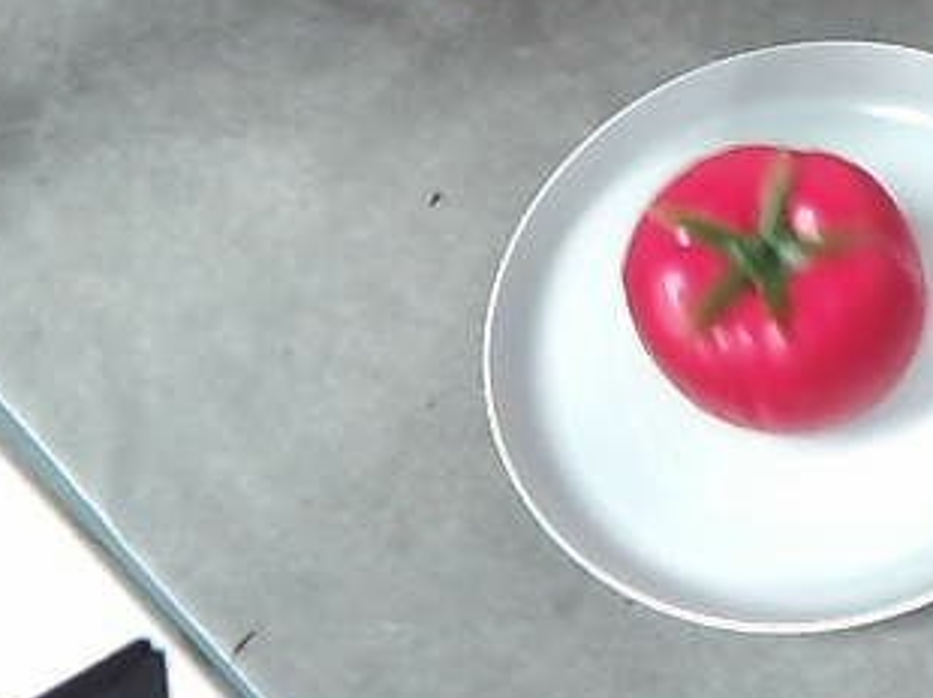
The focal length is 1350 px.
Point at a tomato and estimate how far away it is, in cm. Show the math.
Pixel: (774, 278)
Edge pixels: (624, 287), (925, 287)
Size in the image = 925 − 624 = 301 px
Physical size ≈ 8.0 cm
Depth = focal length × physical size ÷ size in the image = 1350 × 8.0 ÷ 301 = 35.9 cm
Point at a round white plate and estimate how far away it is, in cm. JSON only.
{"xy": [856, 521], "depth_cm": 37.1}
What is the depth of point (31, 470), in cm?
46.9
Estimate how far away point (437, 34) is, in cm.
49.6
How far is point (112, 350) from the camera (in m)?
0.478
